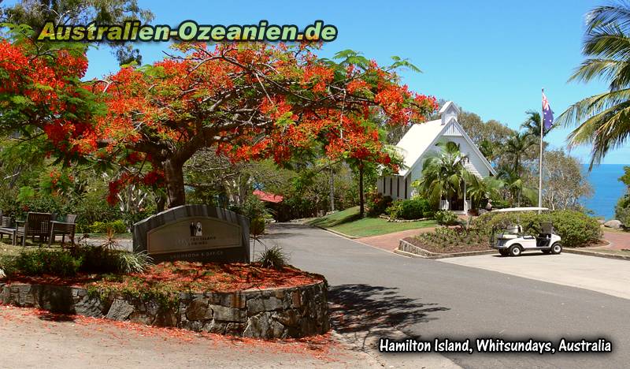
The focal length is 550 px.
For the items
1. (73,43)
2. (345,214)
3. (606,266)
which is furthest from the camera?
(345,214)

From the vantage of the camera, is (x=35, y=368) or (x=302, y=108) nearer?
(x=35, y=368)

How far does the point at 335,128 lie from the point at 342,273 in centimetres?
821

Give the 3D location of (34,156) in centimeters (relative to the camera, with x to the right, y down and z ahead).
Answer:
(-627, -62, 1234)

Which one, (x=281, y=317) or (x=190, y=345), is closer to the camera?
(x=190, y=345)

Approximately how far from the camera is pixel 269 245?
28062 mm

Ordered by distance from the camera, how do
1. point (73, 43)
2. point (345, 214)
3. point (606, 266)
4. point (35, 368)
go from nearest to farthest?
1. point (35, 368)
2. point (73, 43)
3. point (606, 266)
4. point (345, 214)

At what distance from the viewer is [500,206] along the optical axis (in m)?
41.6

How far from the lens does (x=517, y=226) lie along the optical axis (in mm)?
22812

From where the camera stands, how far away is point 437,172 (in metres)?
38.1

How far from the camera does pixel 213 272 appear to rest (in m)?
10.3

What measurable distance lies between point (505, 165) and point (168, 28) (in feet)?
120

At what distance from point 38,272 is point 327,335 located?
5.05 meters

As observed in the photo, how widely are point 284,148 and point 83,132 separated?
12.6ft

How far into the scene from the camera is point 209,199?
138 feet

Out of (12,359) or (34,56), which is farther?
(34,56)

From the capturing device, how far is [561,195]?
188 ft

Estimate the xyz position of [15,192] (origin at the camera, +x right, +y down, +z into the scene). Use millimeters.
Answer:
(-15698, 433, 28938)

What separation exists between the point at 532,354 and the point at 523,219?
18.8 meters

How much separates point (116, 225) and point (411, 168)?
2241cm

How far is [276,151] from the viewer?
10992 millimetres

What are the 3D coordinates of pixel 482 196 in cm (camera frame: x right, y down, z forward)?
(1197, 87, 3950)

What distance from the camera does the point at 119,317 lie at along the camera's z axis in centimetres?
838
